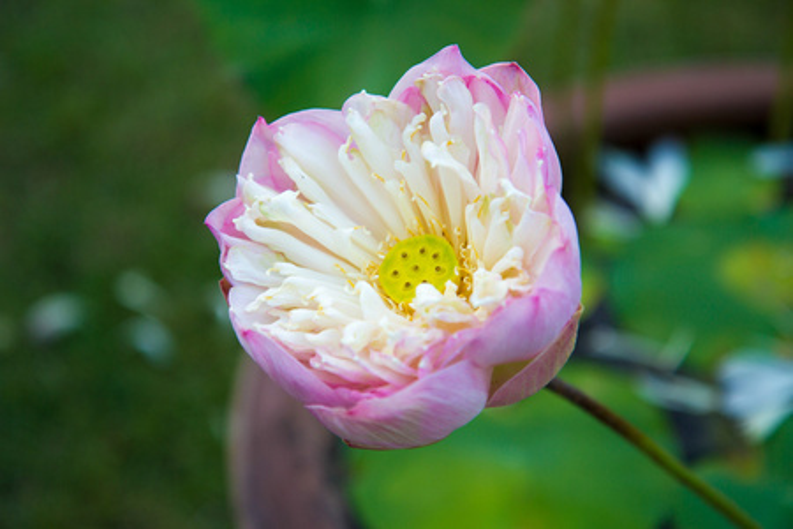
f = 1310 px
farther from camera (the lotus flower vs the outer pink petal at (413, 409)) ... the lotus flower
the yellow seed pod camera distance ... 47cm
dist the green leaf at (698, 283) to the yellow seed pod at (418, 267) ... 34cm
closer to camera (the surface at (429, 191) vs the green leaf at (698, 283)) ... the surface at (429, 191)
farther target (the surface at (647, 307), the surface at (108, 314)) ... the surface at (108, 314)
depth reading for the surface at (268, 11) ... 65cm
